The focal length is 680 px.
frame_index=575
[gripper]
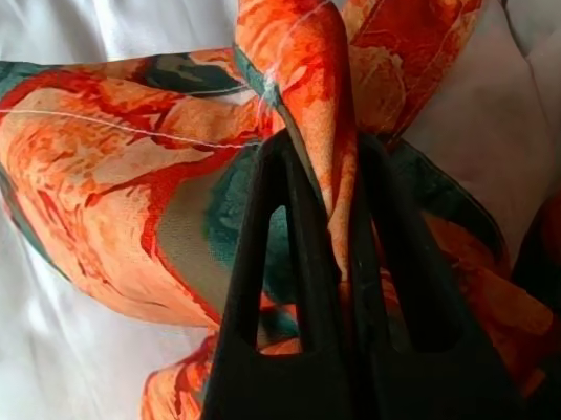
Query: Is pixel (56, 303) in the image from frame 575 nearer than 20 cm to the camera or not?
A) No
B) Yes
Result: A) No
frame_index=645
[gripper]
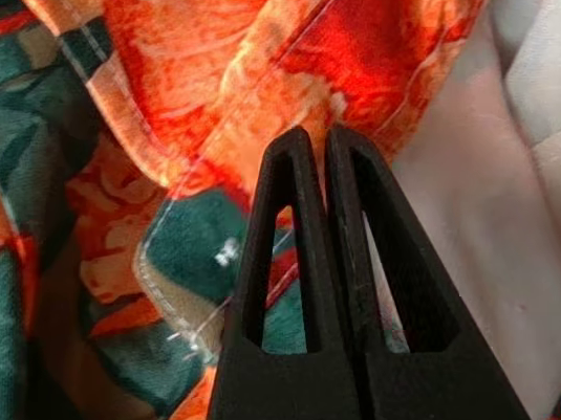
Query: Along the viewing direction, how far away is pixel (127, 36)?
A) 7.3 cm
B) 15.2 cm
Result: B) 15.2 cm
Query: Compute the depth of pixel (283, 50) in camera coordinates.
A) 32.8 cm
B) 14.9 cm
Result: B) 14.9 cm
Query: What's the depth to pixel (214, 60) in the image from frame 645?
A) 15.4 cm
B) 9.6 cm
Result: A) 15.4 cm
